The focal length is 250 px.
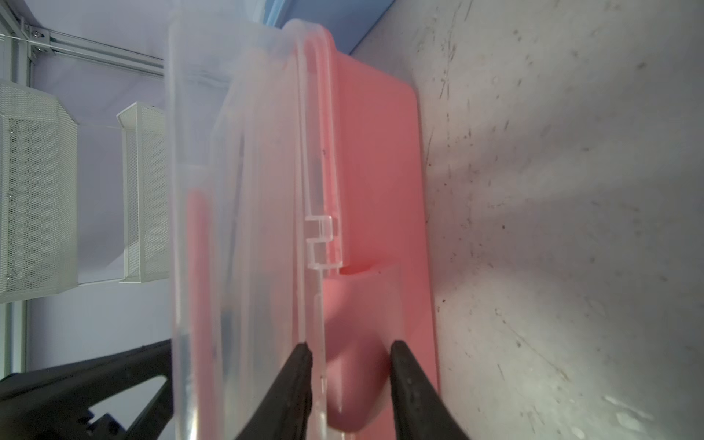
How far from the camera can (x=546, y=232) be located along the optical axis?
0.336 ft

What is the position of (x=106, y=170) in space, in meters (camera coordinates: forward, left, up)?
(0.556, 0.545, 0.096)

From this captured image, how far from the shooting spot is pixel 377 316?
91mm

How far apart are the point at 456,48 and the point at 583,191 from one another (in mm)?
91

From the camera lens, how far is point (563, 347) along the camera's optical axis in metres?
0.10

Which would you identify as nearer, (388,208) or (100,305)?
(388,208)

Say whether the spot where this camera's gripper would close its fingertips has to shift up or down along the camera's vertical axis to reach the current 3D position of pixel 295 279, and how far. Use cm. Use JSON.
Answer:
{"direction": "up", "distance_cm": 2.6}

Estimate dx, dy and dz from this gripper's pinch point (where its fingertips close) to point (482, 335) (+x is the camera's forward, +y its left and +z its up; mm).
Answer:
(30, -68, -6)

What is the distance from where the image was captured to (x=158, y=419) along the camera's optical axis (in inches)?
4.73

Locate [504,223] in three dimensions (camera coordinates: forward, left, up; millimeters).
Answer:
(116, -73, -3)

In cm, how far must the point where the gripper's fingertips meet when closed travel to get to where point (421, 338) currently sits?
6.0

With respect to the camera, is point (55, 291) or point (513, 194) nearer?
point (513, 194)

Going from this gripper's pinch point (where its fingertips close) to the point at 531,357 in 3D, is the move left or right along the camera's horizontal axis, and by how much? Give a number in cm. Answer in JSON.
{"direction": "right", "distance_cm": 8.0}

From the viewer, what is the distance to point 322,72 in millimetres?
107

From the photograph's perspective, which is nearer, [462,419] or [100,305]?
[462,419]

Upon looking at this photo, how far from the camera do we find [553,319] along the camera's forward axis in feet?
0.33

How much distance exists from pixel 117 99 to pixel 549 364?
2.822 feet

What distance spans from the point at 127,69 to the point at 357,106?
77.8cm

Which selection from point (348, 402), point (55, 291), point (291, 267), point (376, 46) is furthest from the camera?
point (55, 291)

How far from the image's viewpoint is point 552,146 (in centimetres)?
10.0

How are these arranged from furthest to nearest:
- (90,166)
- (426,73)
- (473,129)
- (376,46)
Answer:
1. (90,166)
2. (376,46)
3. (426,73)
4. (473,129)

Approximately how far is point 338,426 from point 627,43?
0.15m

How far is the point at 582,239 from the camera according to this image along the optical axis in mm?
93

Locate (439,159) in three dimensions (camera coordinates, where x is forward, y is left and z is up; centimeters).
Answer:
(14.3, -5.3, 3.1)

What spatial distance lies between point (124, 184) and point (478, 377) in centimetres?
72.8

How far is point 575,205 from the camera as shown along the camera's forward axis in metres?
0.10

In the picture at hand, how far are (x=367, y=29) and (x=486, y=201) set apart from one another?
15.3cm
